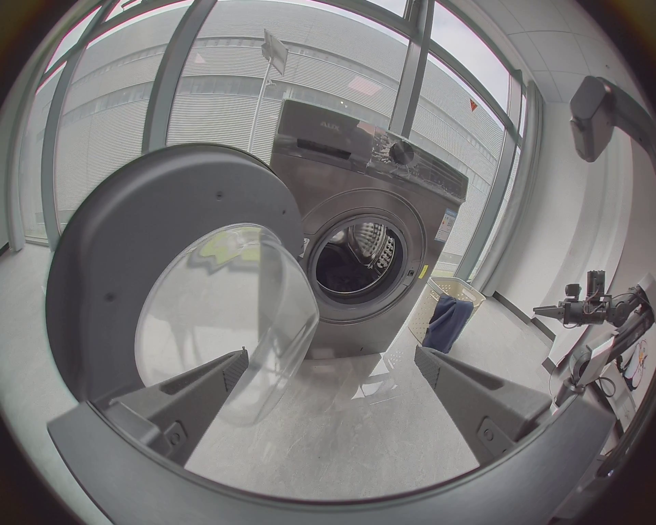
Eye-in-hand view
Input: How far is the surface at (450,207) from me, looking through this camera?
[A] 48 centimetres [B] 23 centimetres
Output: [A]
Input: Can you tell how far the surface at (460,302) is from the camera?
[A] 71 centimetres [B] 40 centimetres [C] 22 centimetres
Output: [A]
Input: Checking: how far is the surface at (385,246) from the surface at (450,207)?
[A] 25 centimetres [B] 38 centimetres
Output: [A]
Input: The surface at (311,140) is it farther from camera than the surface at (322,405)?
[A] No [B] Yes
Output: [A]
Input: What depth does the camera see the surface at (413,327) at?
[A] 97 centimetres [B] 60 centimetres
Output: [A]
